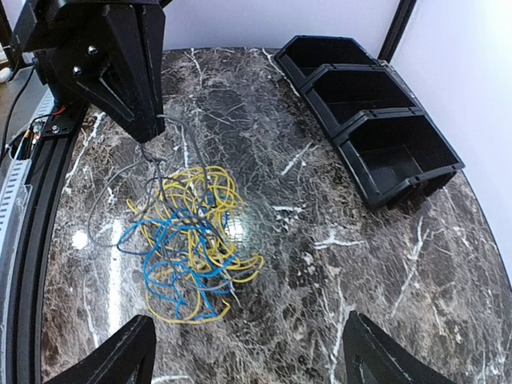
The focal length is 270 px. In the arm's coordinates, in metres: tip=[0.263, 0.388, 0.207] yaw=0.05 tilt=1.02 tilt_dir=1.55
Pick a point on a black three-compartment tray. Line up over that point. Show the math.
Black three-compartment tray: pixel (395, 154)
Where the gripper would land: (229, 343)
Error right in the picture ≈ 0.274 m
Error up in the picture ≈ 0.281 m
Picture right, in the arm's axes = (cos(yaw), sin(yaw)) = (cos(0.05), sin(0.05)) = (0.999, 0.050)
Picture up, in the arm's axes = (-sin(yaw), cos(yaw)) = (-0.050, 0.999)
Move = error right * picture right + error up * picture up = 0.274 * (0.999, 0.050) + 0.281 * (-0.050, 0.999) = (0.260, 0.294) m
Target = tip + move = (0.263, 0.388) + (0.260, 0.294) = (0.523, 0.682) m
Length of the move = sqrt(0.260^2 + 0.294^2) = 0.392 m
Lined up before moving (within 0.02 m)? 0.392 >= 0.02, so no
